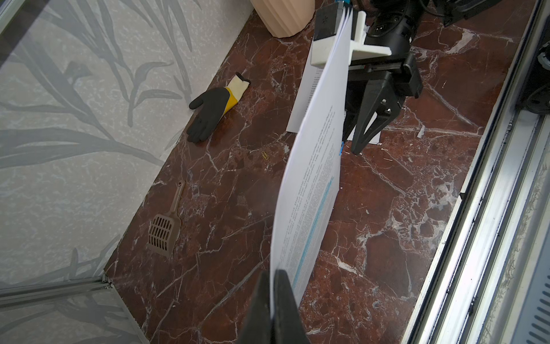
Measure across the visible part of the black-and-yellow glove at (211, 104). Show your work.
True size ≈ 23.9 cm
Edge pixels: (187, 134), (238, 73)
Size in the image = √((238 − 187)² + (134 − 73)²) = 80 px
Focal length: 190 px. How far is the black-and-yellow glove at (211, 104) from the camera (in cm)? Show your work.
Distance = focal length × true size ÷ size in the image = 190 × 23.9 ÷ 80 = 56.8 cm
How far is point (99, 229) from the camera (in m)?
0.564
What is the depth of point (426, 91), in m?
0.401
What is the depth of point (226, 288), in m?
0.436
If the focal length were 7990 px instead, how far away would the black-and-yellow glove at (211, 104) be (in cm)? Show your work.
Distance = focal length × true size ÷ size in the image = 7990 × 23.9 ÷ 80 = 2387.0 cm
